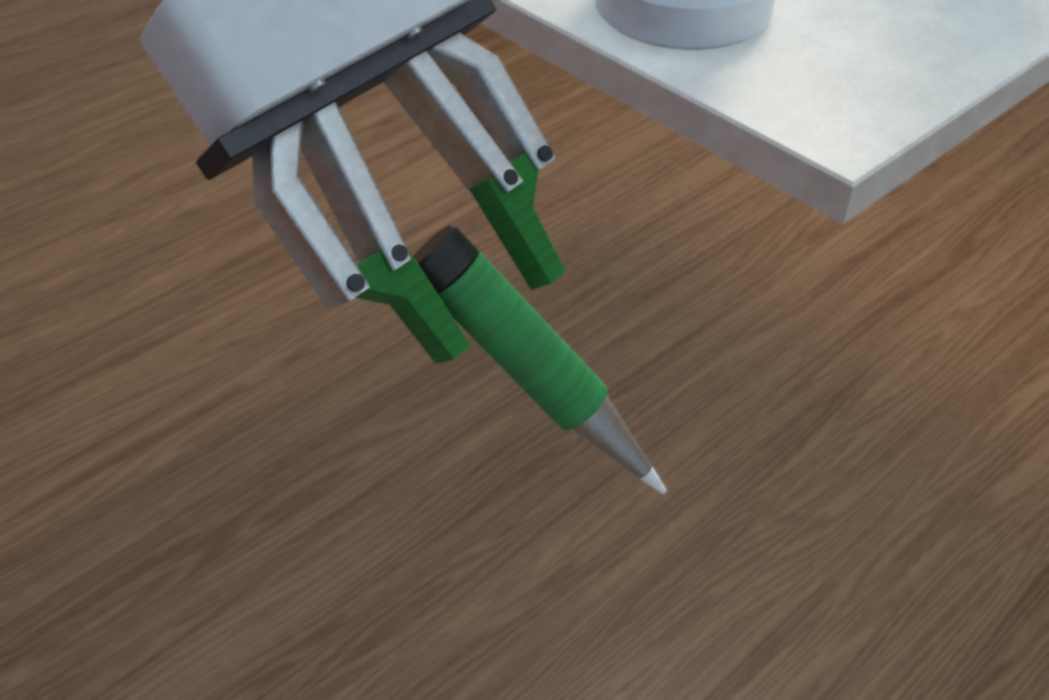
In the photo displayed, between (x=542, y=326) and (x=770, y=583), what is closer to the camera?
(x=542, y=326)

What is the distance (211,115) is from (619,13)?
0.492m

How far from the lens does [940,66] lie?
689mm

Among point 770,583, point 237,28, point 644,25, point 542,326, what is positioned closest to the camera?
point 237,28

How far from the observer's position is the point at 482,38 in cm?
228.9

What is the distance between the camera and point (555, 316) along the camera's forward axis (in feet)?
5.462

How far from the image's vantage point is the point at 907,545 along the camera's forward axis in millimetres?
1362

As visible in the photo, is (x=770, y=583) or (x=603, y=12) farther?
(x=770, y=583)

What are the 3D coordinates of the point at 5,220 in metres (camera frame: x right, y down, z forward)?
(-0.894, -0.224, 1.833)

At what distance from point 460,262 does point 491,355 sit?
29 millimetres

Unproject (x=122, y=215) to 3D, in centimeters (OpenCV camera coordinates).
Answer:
(-69.6, -23.2, 184.2)

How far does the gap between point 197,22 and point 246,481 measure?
4.078 feet

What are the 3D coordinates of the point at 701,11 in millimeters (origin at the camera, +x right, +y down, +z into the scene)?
(113, -216, 680)

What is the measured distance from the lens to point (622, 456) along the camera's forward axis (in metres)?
0.315

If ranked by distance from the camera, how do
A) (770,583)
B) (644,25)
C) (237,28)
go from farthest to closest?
(770,583) > (644,25) > (237,28)

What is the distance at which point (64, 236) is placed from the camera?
1801mm

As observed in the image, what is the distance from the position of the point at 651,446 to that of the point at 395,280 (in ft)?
4.022

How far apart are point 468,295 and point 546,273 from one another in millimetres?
28

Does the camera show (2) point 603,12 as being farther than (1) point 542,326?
Yes

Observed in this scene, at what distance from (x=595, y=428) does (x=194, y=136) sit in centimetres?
187.7

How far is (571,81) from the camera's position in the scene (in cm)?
216.5

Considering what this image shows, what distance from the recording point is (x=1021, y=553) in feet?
4.441

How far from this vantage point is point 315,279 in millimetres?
275
